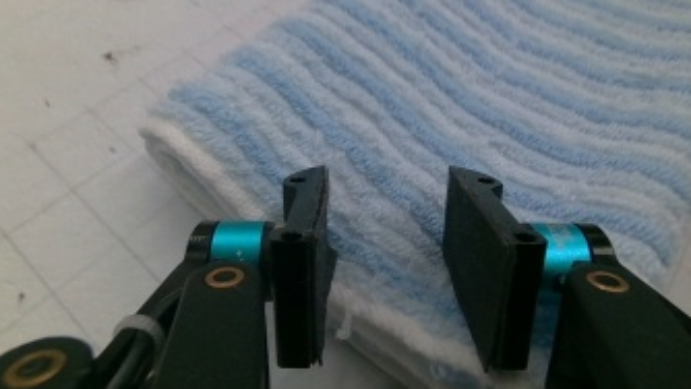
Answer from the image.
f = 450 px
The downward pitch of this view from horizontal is 57 deg.
